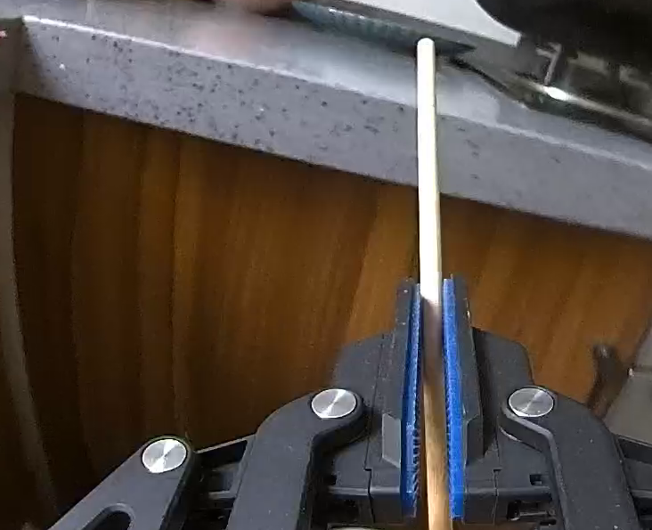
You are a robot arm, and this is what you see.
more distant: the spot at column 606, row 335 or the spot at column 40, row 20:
the spot at column 606, row 335
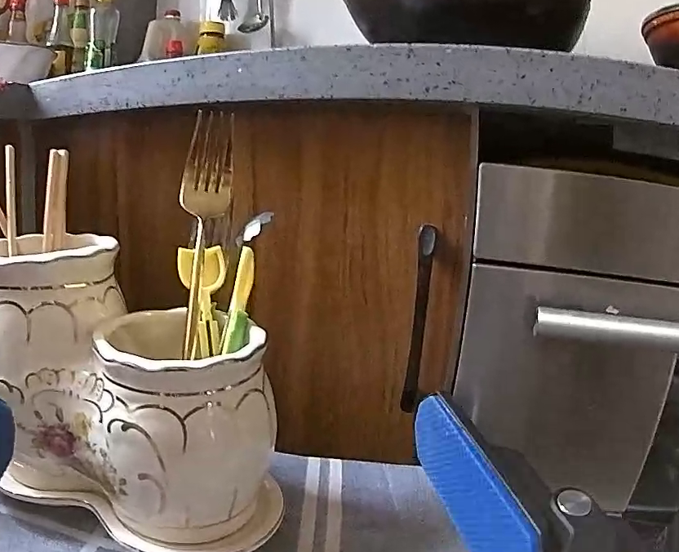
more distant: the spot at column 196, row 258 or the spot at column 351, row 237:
the spot at column 351, row 237
